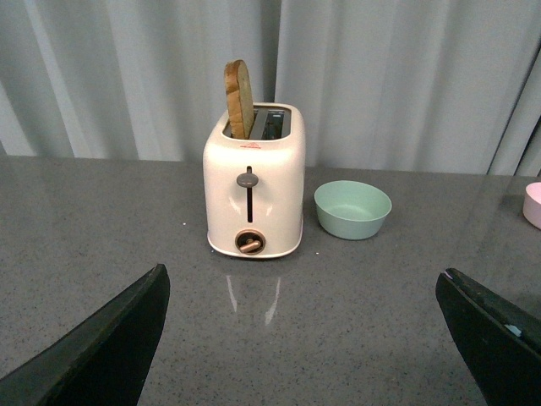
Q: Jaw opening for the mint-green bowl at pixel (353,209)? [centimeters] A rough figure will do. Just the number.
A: 11
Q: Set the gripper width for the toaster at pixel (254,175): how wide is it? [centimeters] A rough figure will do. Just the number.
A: 12
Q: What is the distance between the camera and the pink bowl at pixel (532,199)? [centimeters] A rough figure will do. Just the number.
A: 55
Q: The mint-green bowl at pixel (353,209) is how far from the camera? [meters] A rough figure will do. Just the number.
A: 0.58
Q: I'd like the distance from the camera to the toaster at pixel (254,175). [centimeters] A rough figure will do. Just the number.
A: 38
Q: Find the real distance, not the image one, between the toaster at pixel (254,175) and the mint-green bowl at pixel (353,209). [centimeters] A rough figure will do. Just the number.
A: 26
